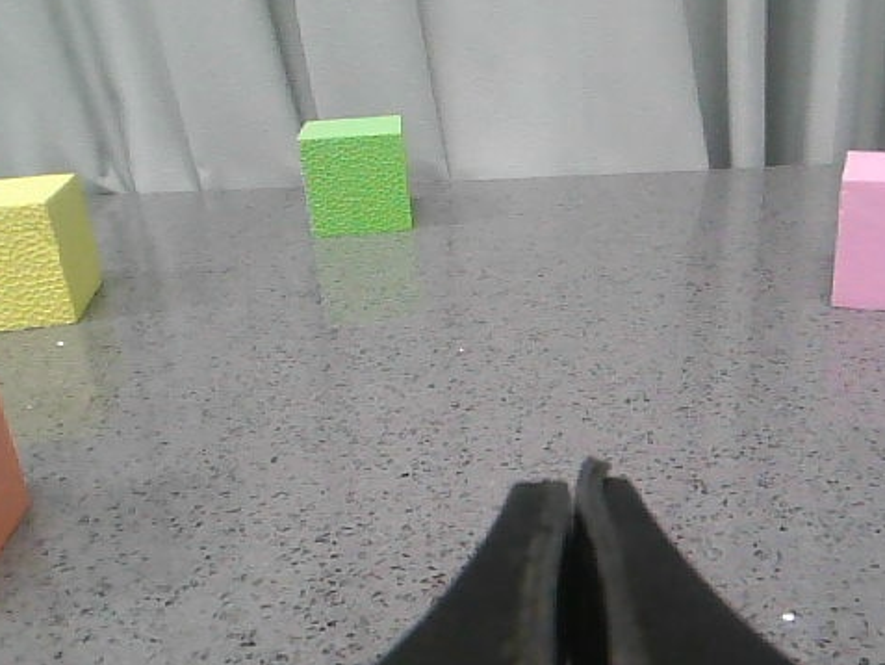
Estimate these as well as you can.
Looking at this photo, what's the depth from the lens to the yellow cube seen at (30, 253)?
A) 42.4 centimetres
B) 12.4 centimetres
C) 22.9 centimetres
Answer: A)
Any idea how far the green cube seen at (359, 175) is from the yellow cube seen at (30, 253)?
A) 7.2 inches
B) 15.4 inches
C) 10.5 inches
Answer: A)
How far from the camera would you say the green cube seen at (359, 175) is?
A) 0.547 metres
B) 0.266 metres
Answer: A)
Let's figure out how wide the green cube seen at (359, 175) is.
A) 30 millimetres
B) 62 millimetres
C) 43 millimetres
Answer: B)
